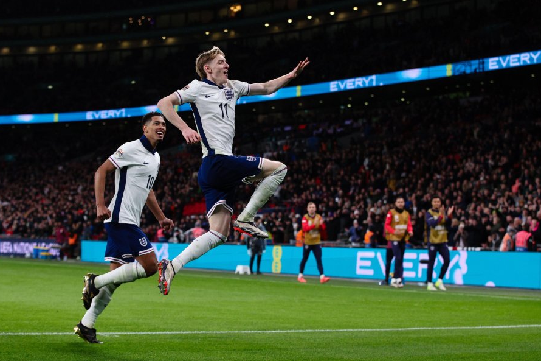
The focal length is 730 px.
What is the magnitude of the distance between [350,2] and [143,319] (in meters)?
38.0

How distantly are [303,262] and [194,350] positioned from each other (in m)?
13.3

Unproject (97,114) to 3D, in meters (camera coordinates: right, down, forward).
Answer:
(-12.43, -4.76, 52.21)

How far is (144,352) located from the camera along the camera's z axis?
7.63 m

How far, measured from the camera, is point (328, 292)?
1728 cm

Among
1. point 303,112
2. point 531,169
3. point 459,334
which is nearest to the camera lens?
point 459,334

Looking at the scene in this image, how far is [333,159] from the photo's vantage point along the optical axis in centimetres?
3571

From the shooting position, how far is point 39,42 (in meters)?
61.6

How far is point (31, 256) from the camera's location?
122 ft

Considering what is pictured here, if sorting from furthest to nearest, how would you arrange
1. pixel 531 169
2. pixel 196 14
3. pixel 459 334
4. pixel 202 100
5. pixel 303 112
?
pixel 196 14 > pixel 303 112 > pixel 531 169 > pixel 459 334 > pixel 202 100

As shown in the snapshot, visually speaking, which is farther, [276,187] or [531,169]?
[531,169]

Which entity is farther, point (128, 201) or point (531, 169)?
point (531, 169)

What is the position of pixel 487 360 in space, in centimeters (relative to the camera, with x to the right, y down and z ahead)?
(221, 183, 742)

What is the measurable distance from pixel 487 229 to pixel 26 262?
1980cm

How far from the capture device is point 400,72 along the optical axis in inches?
1439

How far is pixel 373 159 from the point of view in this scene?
1288 inches

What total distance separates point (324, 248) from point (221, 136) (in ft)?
55.4

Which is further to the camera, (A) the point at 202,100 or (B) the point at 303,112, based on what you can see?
(B) the point at 303,112

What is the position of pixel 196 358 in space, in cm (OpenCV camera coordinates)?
(-75, 178, 729)

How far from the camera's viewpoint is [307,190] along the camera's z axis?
33.4 meters

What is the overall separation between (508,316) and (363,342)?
14.3 feet

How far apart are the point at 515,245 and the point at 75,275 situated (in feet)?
43.9

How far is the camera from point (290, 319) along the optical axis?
11387mm
